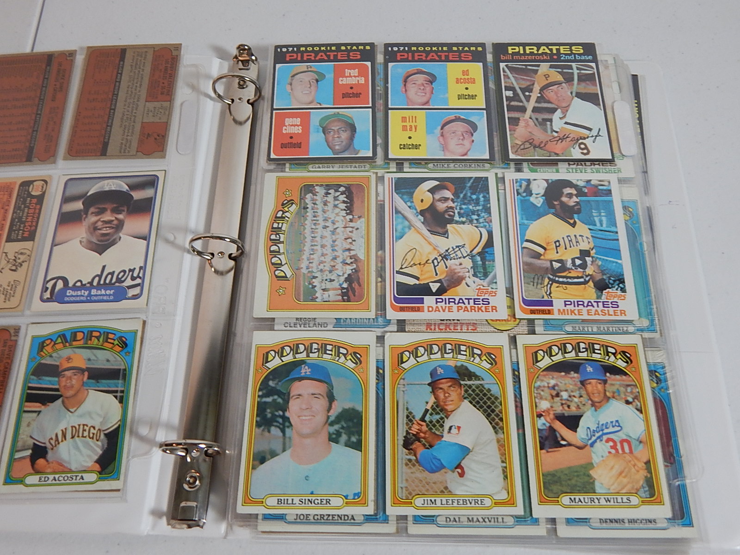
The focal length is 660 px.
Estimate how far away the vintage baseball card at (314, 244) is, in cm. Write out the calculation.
Edge pixels: (314, 173), (314, 317)
True size: about 8.0 cm
Size in the image = 317 - 173 = 144 px
Distance from the camera = focal length * true size / size in the image = 660 * 8.0 / 144 = 36.7 cm
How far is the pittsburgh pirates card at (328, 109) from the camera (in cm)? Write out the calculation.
Edge pixels: (321, 43), (321, 160)
True size: about 7.2 cm
Size in the image = 160 - 43 = 117 px
Distance from the camera = focal length * true size / size in the image = 660 * 7.2 / 117 = 40.6 cm
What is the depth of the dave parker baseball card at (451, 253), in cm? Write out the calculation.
Edge pixels: (445, 172), (445, 319)
True size: about 8.1 cm
Size in the image = 319 - 172 = 147 px
Distance from the camera = focal length * true size / size in the image = 660 * 8.1 / 147 = 36.4 cm
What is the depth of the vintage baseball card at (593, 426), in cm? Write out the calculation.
Edge pixels: (593, 335), (593, 516)
True size: about 8.8 cm
Size in the image = 516 - 335 = 181 px
Distance from the camera = focal length * true size / size in the image = 660 * 8.8 / 181 = 32.1 cm
